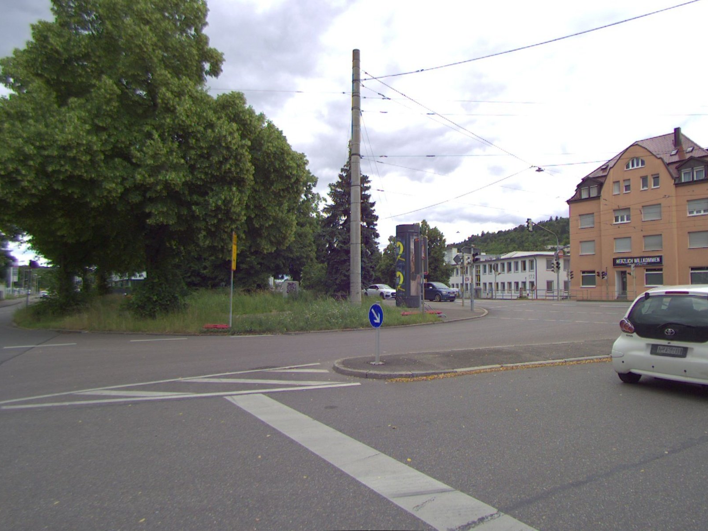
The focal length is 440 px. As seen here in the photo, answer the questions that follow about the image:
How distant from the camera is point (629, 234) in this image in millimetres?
47107

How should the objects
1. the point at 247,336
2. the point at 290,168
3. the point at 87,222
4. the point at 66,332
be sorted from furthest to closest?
the point at 87,222 → the point at 290,168 → the point at 66,332 → the point at 247,336

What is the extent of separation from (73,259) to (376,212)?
19.3 meters

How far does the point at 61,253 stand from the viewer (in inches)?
948

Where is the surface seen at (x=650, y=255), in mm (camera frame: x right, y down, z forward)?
(31842, -1008, 45179)

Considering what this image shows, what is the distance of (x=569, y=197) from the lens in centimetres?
5248

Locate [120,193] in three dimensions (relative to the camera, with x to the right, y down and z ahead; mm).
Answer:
(-8713, -2573, 16783)

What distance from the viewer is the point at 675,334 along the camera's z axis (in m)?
5.31

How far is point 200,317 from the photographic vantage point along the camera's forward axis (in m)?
17.2

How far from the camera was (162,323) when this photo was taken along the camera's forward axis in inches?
633

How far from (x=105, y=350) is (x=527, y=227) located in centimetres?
2988

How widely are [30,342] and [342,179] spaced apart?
23.7m

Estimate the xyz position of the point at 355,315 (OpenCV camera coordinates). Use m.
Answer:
(0.07, 1.87, 16.99)

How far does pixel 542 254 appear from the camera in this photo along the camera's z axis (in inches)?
2626

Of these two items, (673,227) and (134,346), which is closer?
(134,346)

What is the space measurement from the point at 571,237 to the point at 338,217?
34.0 meters

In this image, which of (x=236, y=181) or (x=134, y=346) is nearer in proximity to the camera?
(x=134, y=346)

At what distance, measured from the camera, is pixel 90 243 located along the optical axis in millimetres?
24596

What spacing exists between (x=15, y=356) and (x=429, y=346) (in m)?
8.39

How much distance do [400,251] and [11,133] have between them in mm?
18138

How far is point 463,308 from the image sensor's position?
22.7m

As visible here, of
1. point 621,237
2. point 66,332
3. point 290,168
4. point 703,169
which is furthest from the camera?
point 621,237

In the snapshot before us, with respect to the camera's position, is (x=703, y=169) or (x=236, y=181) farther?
(x=703, y=169)
